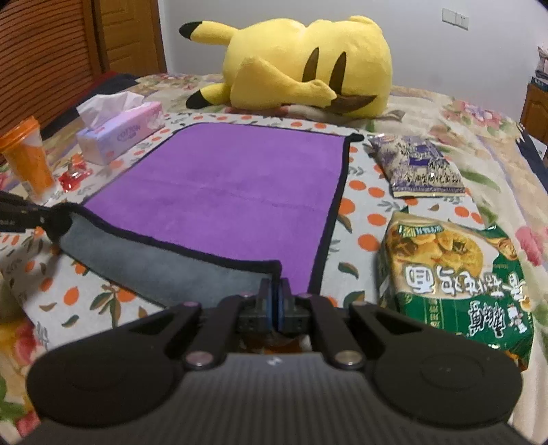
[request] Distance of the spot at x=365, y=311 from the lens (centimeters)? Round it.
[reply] 8 cm
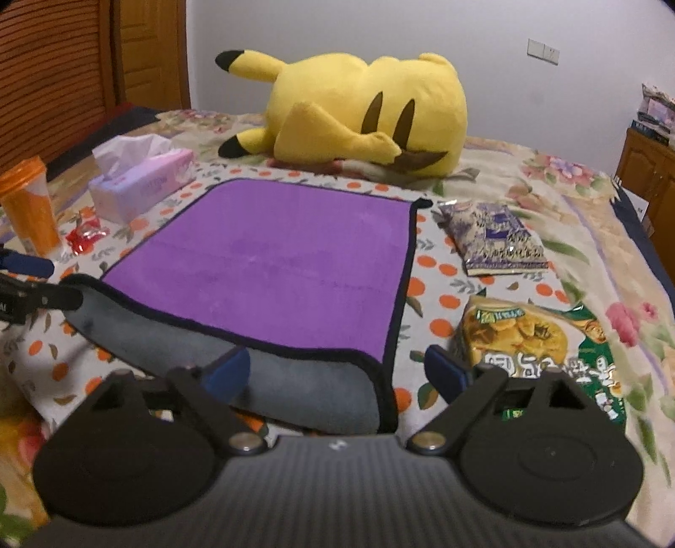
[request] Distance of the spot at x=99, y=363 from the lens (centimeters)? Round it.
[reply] 19 cm
